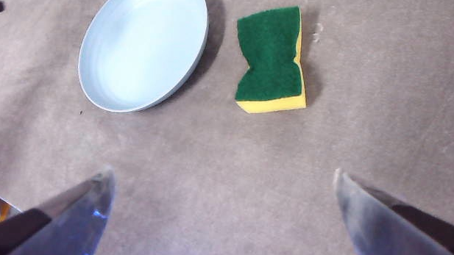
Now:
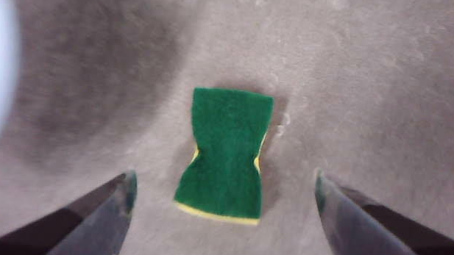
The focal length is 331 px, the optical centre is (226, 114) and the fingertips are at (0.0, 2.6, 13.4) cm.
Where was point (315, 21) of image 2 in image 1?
out of view
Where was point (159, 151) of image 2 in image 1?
[224, 80]
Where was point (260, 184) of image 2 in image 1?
[299, 71]
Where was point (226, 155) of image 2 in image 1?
[268, 57]
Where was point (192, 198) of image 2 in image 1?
[247, 93]
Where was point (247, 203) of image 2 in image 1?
[289, 83]
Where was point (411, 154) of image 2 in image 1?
[439, 19]
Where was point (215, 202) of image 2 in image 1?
[264, 90]
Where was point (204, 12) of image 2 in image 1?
out of view
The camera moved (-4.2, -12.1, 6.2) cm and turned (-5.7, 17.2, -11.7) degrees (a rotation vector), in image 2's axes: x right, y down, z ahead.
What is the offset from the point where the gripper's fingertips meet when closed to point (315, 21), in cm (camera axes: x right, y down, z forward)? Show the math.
In image 1: out of view, so can't triangulate
Estimated depth ≈ 31.8 cm
Right of the camera = (x - centre x) × depth / focal length = (315 - 226) × 31.8 / 331 = 8.6 cm
Down from the camera = (y - centre y) × depth / focal length = (21 - 114) × 31.8 / 331 = -8.9 cm
From the fingertips = (right, down, depth) - fingertips = (8.6, -8.9, 31.8) - (0.0, 2.6, 13.4) = (8.6, -11.5, 18.4) cm
Is that point where the fingertips would close? no
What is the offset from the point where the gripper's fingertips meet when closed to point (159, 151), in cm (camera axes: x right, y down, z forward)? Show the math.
In image 1: (224, 80)
Lens distortion: small
Corrected for the turn = (224, 80) rotated by (5.7, -17.2, 11.7) degrees = (132, 34)
Disparity in y = 34 - 151 = -117 px
Pixels from centre = 34 - 114 = -80 px
Depth = (focal length × move down - pixels from centre × move ahead) / disparity = (331 × (-12.1) - (-80) × 6.2) / (-117) = (-4005.1 - (-496)) / (-117) = -3509.1 / (-117) = 30.0 cm
Right of the camera = (x - centre x) × depth / focal length = (159 - 226) × 30.0 / 331 = -6.1 cm
Down from the camera = (y - centre y) × depth / focal length = (151 - 114) × 30.0 / 331 = 3.4 cm
From the fingertips = (right, down, depth) - fingertips = (-6.1, 3.4, 30.0) - (0.0, 2.6, 13.4) = (-6.1, 0.8, 16.6) cm
Is that point where the fingertips would close? no
